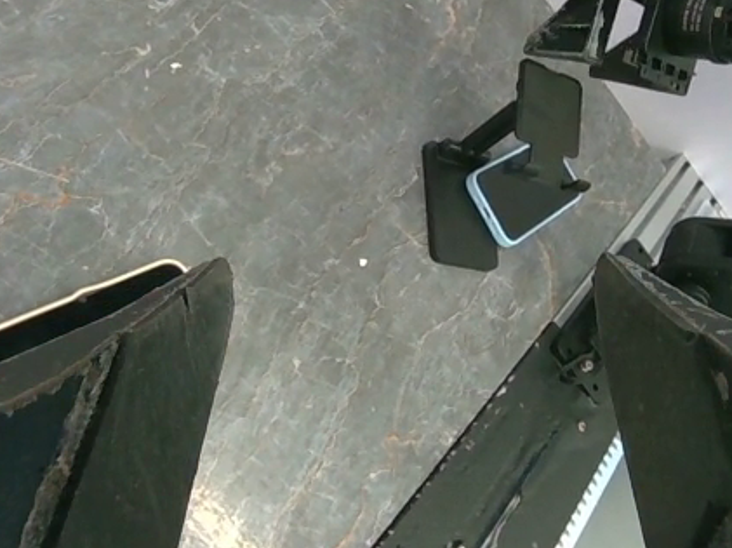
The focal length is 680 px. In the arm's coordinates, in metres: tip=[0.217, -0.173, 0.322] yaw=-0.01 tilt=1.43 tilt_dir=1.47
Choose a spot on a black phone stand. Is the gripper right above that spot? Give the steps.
Black phone stand: at (541, 115)
Where the gripper would land: (108, 448)
Gap right in the image ~ 0.245 m
Gap up in the image ~ 0.248 m
Image right, in the arm's axes = (cos(yaw), sin(yaw)) = (cos(-0.01), sin(-0.01)) = (1.000, -0.010)
Image up, in the arm's axes = (-sin(yaw), cos(yaw)) = (0.010, 1.000)
Move = gap right * image right + gap up * image up = 0.245 * (1.000, -0.010) + 0.248 * (0.010, 1.000) = (0.247, 0.246) m
Goal = tip + move = (0.217, -0.173) + (0.247, 0.246) = (0.464, 0.073) m
Length of the move = sqrt(0.247**2 + 0.246**2) = 0.349 m
Lined up (within 0.02 m)? 0.349 >= 0.02, so no
